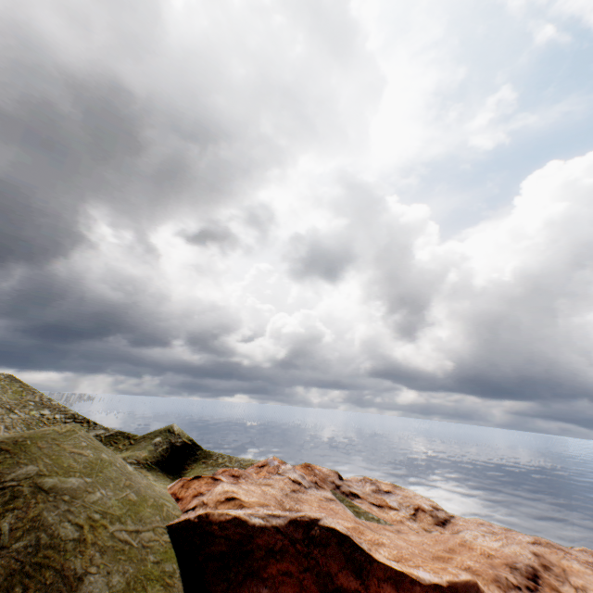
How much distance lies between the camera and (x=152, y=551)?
16078mm

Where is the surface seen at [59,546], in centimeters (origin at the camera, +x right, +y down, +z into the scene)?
(-1069, 1128, 1339)

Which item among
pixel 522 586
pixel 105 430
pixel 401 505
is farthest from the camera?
pixel 105 430

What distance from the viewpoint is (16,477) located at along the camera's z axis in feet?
49.8

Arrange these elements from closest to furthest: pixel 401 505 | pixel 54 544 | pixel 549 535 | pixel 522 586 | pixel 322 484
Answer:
pixel 54 544
pixel 522 586
pixel 322 484
pixel 401 505
pixel 549 535

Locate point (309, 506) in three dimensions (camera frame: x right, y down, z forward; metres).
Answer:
(1.09, 18.20, 25.72)

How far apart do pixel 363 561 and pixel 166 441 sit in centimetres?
2809

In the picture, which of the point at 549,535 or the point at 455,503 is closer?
the point at 549,535

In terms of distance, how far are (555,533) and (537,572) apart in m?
56.5

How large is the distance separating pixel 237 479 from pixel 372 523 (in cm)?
1553

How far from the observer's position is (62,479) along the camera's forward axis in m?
16.2

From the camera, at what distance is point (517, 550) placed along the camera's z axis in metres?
29.4

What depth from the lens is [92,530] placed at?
1477cm

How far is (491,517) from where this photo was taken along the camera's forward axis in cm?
6925

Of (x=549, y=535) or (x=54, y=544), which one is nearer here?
(x=54, y=544)

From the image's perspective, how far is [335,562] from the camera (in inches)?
701

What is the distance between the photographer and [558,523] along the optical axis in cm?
6969

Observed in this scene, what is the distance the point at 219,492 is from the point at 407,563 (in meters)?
13.8

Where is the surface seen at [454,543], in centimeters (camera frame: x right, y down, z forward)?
(1521, 2377, 2855)

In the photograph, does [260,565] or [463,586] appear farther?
[463,586]

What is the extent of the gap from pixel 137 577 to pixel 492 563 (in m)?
29.3

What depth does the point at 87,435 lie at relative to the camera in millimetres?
20578

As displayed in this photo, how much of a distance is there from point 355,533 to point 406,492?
975 inches
